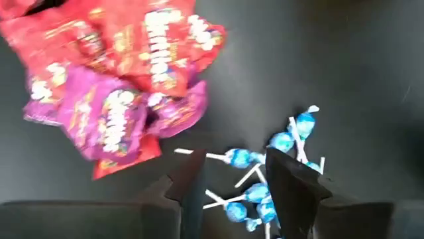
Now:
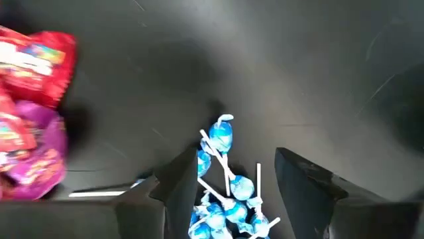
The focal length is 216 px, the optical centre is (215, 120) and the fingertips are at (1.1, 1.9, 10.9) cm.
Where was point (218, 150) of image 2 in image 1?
[300, 135]
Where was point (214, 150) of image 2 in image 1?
[297, 135]
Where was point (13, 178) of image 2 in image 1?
[160, 116]
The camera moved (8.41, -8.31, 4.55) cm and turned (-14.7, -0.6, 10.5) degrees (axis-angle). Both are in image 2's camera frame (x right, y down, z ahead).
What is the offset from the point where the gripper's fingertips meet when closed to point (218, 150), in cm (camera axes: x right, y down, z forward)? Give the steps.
Same point in image 1: (300, 135)
Lens distortion: small
Without the rotation = (300, 135) rotated by (14.7, 0.6, -10.5) degrees = (301, 63)
Parallax in y = 63 - 150 = -87 px
Pixels from centre = 63 - 120 = -57 px
Depth = (focal length * move down - pixels from centre * move ahead) / parallax = (216 * (-8.31) - (-57) * 4.55) / (-87) = (-1794.96 - (-259.35)) / (-87) = -1535.61 / (-87) = 17.7 cm
Right of the camera = (x - centre x) * depth / focal length = (218 - 215) * 17.7 / 216 = 0.2 cm
Down from the camera = (y - centre y) * depth / focal length = (150 - 120) * 17.7 / 216 = 2.5 cm
From the fingertips = (right, down, depth) - fingertips = (0.2, 2.5, 17.7) - (1.1, 1.9, 10.9) = (-0.9, 0.6, 6.8) cm
Would the fingertips close on that exact spot? no
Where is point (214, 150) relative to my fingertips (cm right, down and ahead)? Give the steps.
Same point in image 1: (297, 135)
Lens distortion: small
Without the rotation = (297, 135) rotated by (14.7, 0.6, -10.5) degrees = (298, 63)
Parallax in y = 63 - 150 = -87 px
Pixels from centre = 63 - 120 = -57 px
Depth = (focal length * move down - pixels from centre * move ahead) / parallax = (216 * (-8.31) - (-57) * 4.55) / (-87) = (-1794.96 - (-259.35)) / (-87) = -1535.61 / (-87) = 17.7 cm
Right of the camera = (x - centre x) * depth / focal length = (214 - 215) * 17.7 / 216 = -0.1 cm
Down from the camera = (y - centre y) * depth / focal length = (150 - 120) * 17.7 / 216 = 2.5 cm
From the fingertips = (right, down, depth) - fingertips = (-0.1, 2.5, 17.7) - (1.1, 1.9, 10.9) = (-1.2, 0.6, 6.8) cm
Would the fingertips close on that exact spot? no
